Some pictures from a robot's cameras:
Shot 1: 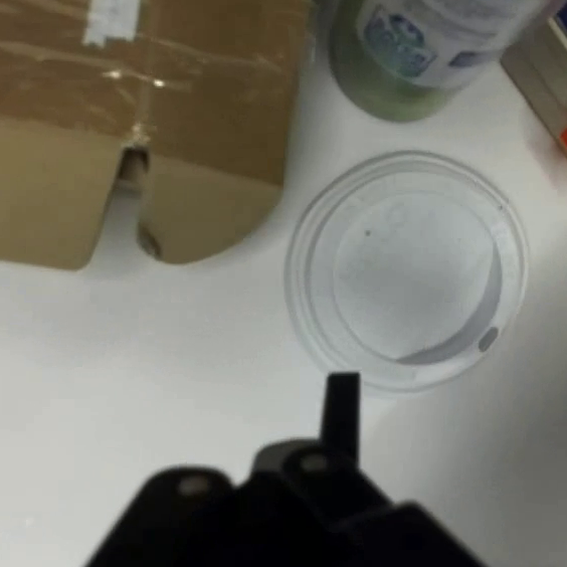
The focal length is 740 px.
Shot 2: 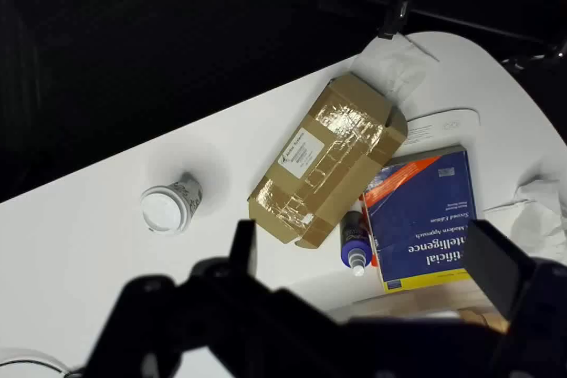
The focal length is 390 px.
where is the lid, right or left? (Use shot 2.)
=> Left
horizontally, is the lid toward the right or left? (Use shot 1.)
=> Right
